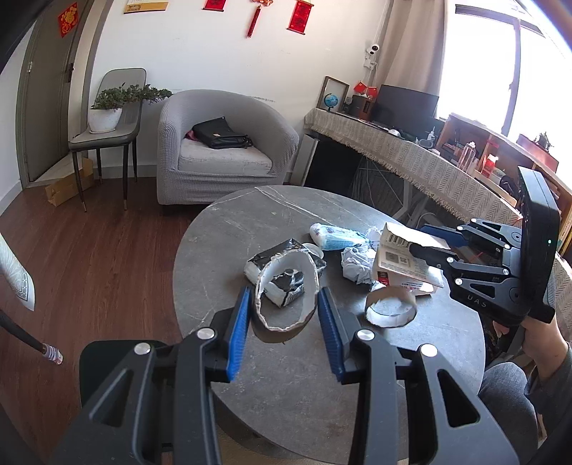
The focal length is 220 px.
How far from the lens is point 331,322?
0.091 metres

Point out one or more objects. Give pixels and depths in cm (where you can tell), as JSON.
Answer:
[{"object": "round grey table", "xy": [232, 233], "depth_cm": 27.3}, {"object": "grey armchair", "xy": [222, 143], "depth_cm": 106.9}, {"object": "carton", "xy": [397, 261], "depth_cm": 19.4}, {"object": "cardboard tape ring", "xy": [311, 275]}, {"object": "cloth-covered desk", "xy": [429, 161], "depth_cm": 79.2}, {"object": "blue-and-white wrapper", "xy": [336, 238], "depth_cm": 26.8}]

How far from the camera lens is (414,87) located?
1138mm

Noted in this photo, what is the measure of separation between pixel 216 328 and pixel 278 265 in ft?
0.212

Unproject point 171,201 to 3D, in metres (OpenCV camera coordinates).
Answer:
(-0.564, -0.174, 0.985)

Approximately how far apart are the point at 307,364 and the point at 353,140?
134.0 centimetres

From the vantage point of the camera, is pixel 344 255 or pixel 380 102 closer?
pixel 344 255

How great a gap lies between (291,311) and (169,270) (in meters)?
0.778

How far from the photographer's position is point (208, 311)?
17.5 cm

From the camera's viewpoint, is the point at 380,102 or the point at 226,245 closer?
the point at 226,245

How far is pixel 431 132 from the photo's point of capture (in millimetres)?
972

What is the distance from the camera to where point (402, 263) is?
0.636ft

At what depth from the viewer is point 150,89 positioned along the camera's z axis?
34.85 inches

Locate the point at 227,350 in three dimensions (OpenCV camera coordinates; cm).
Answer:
(-2.0, 4.1, 7.0)

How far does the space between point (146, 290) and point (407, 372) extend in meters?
0.865

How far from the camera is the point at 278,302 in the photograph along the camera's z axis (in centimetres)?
19.5

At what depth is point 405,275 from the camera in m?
0.186

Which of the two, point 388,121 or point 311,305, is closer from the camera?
point 311,305
